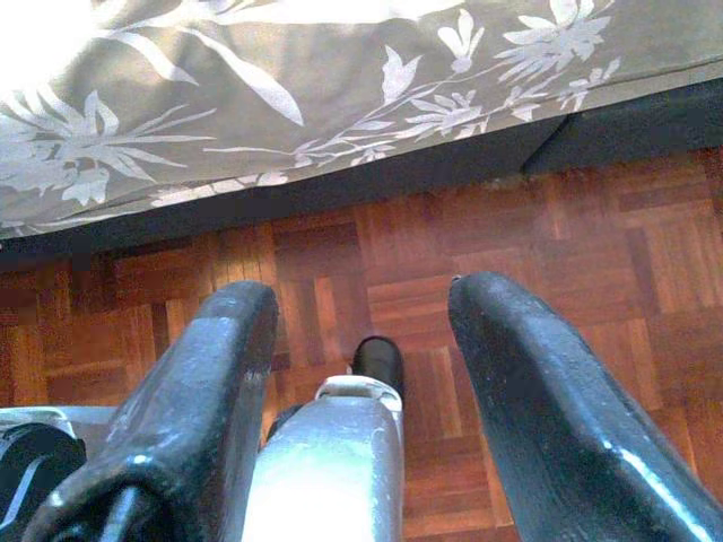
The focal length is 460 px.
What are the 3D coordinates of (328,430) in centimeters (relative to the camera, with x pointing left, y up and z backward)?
(1.5, -7.8, -21.2)

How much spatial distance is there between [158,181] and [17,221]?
6.83 inches

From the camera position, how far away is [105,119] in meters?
0.332

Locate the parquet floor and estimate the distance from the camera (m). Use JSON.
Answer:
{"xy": [633, 260], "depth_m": 0.675}

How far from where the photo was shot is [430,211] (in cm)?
68.9

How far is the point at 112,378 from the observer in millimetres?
733

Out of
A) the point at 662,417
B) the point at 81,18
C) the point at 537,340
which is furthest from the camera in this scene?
the point at 662,417

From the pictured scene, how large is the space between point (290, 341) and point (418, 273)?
0.734 ft

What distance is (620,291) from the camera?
673 mm

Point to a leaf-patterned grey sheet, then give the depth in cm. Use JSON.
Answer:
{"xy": [284, 101], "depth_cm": 32.9}

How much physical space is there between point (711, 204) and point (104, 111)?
79.5 centimetres

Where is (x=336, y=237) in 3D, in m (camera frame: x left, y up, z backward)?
(0.037, 0.044, -0.702)

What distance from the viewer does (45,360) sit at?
0.741m

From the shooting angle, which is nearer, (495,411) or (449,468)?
(495,411)

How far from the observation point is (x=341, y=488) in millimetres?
168

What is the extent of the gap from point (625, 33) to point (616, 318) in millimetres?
470

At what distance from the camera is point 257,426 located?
0.267ft

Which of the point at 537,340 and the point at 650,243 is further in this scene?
the point at 650,243

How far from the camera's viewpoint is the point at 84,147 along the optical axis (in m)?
0.363
